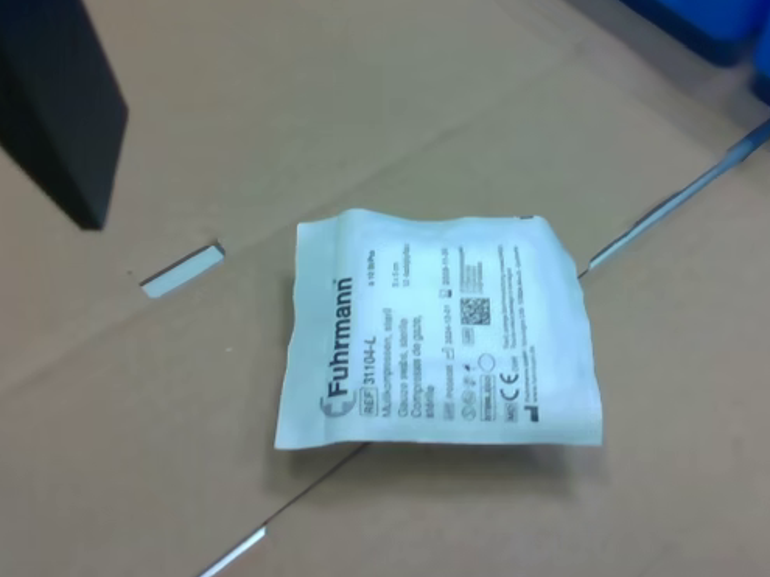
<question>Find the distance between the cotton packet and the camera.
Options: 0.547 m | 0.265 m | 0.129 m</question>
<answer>0.265 m</answer>
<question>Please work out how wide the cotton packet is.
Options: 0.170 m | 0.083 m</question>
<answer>0.083 m</answer>
